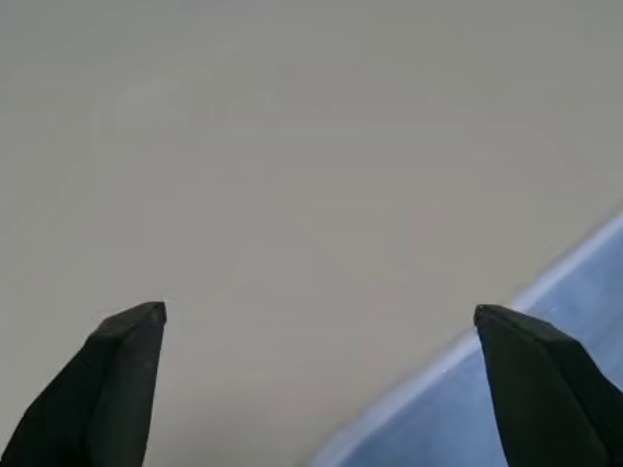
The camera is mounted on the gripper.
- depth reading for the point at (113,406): 3.3 in
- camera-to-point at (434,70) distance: 13.3 in
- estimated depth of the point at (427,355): 8.6 in
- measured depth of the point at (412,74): 13.3 in
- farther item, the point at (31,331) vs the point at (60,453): the point at (31,331)
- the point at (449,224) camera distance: 10.2 in
